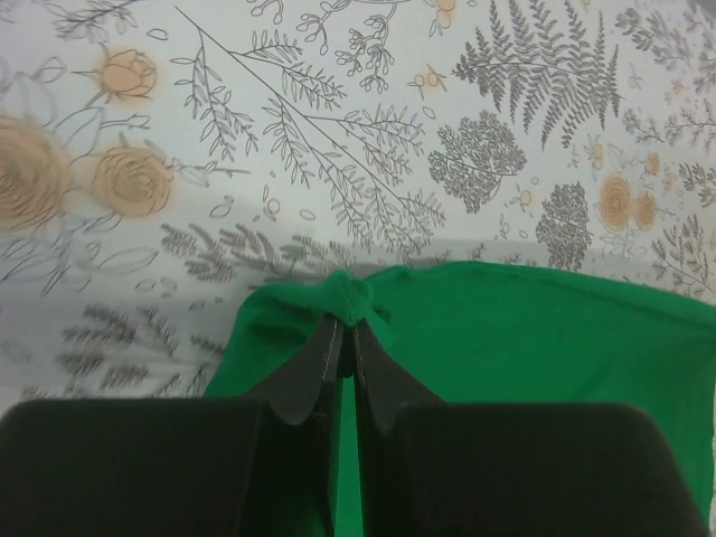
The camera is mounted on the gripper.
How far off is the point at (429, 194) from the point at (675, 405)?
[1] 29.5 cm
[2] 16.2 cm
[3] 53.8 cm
1

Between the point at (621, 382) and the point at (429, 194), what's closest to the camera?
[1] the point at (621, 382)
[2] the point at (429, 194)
2

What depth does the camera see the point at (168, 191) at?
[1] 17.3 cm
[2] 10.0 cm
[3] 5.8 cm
1

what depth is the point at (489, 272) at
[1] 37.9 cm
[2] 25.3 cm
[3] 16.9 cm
2

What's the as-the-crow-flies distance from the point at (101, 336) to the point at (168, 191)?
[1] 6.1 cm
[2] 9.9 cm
1

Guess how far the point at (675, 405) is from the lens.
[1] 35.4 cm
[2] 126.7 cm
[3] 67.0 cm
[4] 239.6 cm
1

